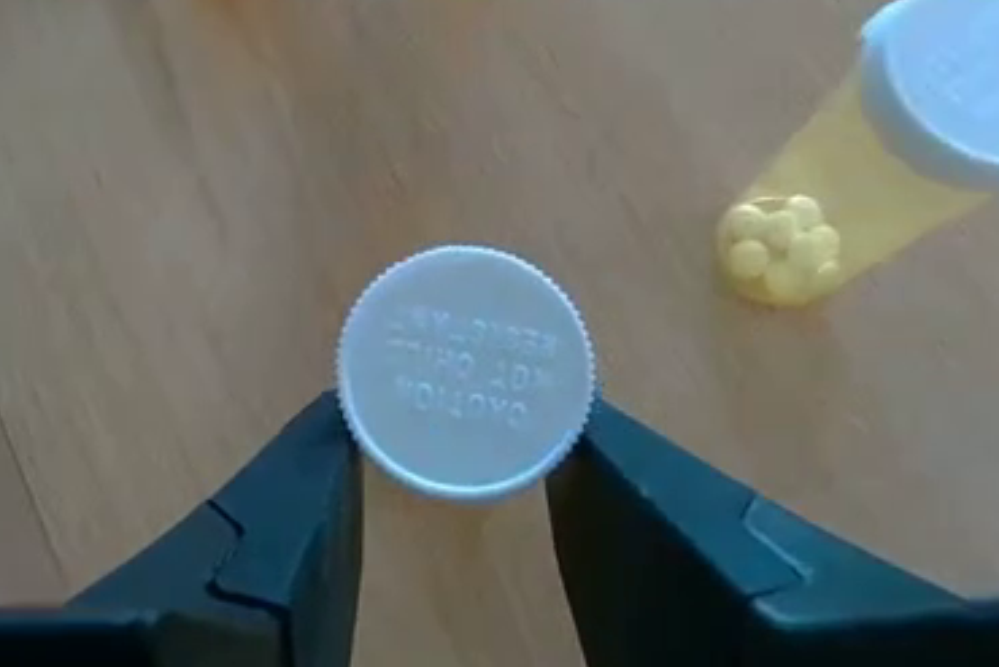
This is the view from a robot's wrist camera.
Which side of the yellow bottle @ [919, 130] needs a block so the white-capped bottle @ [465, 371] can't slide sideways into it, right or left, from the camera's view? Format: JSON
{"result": "left"}
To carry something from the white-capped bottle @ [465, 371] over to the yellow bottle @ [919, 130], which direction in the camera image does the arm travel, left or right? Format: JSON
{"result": "right"}
